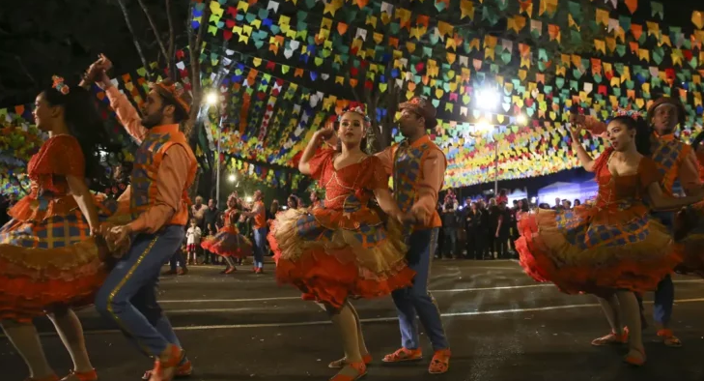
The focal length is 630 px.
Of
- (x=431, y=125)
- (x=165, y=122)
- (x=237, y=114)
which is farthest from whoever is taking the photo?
(x=237, y=114)

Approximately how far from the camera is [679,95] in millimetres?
18776

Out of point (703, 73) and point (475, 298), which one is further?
point (703, 73)

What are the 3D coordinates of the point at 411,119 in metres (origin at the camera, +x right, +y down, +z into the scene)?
(0.47, -0.56, 4.92)

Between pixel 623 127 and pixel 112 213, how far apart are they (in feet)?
13.4

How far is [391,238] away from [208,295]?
19.6 feet

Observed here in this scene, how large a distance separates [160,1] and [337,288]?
1578cm

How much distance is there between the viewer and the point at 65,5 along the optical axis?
19.5 meters

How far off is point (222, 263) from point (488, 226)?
311 inches

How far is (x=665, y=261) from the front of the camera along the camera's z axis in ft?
16.2

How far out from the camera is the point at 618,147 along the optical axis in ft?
17.3

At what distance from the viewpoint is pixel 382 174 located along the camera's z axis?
178 inches

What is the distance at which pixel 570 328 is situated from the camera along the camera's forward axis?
261 inches

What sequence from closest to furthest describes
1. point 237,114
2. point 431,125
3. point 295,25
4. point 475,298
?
point 431,125
point 475,298
point 295,25
point 237,114

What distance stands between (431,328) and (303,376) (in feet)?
3.40

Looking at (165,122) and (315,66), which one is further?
(315,66)

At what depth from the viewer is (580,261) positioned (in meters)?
5.04

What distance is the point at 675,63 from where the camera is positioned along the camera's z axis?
15632 millimetres

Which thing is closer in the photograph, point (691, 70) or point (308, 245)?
point (308, 245)

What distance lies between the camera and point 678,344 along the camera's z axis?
5.64 m

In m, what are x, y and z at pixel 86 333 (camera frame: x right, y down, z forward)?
(-2.71, 1.45, 6.37)

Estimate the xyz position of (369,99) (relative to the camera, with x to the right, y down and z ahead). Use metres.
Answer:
(0.49, -2.59, 17.81)

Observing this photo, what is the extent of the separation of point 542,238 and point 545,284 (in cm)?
611
